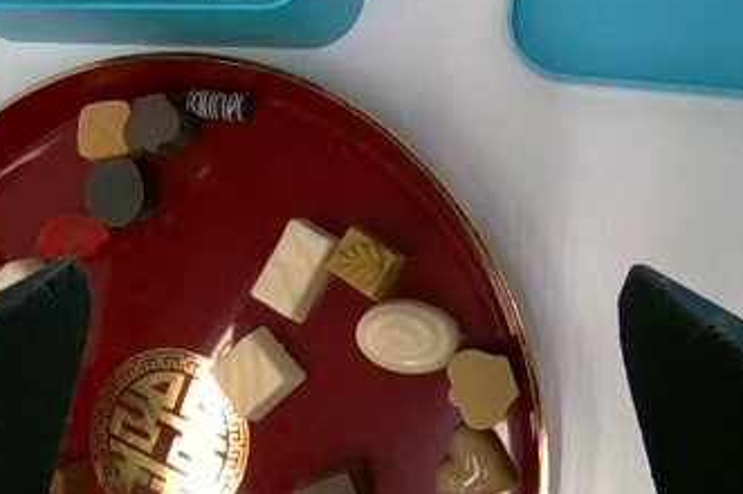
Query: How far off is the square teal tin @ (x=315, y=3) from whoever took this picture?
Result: ~31.6 centimeters.
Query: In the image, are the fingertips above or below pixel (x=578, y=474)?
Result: Above.
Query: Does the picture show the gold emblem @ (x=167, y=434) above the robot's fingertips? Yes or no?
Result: No.
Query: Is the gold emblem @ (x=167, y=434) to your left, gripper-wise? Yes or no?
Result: Yes.
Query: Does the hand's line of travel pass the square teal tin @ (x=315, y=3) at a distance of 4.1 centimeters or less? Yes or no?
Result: No.
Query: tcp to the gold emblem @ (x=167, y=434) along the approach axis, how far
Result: ~6.3 centimeters.
